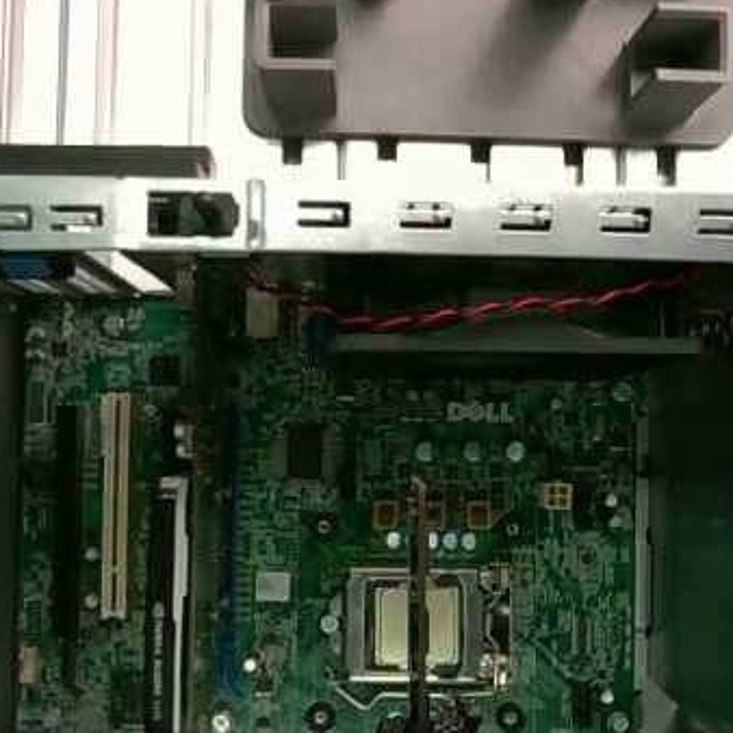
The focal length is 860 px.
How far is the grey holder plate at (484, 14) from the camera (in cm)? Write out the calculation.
True size: about 18.1 cm
Edge pixels: (250, 16), (731, 16)
Size in the image = 731 - 250 = 481 px
Depth = focal length * true size / size in the image = 860 * 18.1 / 481 = 32.4 cm
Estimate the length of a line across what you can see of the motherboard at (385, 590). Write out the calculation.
True size: about 24.2 cm
Edge pixels: (23, 586), (634, 594)
Size in the image = sqrt((634 - 23)^2 + (594 - 586)^2) = 611 px
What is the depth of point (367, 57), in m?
0.355
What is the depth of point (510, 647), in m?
0.339
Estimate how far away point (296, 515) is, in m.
0.340
